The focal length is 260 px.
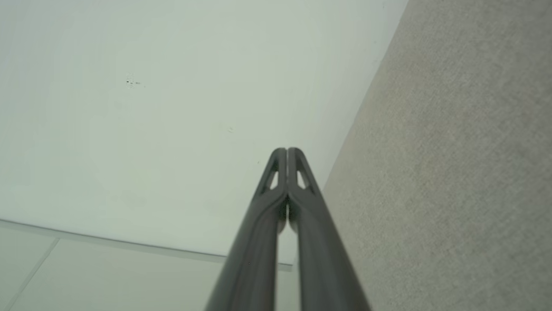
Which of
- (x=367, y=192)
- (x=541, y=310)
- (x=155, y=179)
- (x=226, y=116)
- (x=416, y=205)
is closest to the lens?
(x=541, y=310)

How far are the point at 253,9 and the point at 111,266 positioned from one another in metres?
0.874

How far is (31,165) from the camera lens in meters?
0.869

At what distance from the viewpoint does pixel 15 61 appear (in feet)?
2.050

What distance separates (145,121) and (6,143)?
51.4 centimetres

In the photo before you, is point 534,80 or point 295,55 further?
point 295,55

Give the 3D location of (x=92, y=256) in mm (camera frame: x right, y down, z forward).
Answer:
(-597, 327, 854)

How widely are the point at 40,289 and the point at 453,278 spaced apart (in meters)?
0.976

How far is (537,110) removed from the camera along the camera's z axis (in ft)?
0.440

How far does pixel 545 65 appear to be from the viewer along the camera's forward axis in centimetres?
13.2

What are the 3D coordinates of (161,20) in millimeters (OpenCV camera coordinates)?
(-248, -292, 540)

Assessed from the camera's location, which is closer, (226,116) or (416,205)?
(416,205)

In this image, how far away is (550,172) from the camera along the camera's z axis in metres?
0.125

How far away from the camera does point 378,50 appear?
53.4 centimetres

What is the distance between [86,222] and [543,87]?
4.420 feet

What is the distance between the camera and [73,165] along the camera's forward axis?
85.0cm

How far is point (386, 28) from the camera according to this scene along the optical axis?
50.3 cm

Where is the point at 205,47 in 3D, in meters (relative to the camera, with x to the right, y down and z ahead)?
(-0.160, -0.244, 0.569)

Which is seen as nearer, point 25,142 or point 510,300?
point 510,300

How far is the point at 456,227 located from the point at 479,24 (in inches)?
6.13

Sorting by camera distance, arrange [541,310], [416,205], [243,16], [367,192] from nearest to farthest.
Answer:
[541,310] < [416,205] < [367,192] < [243,16]

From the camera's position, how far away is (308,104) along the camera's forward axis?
636mm

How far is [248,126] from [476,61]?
22.19 inches
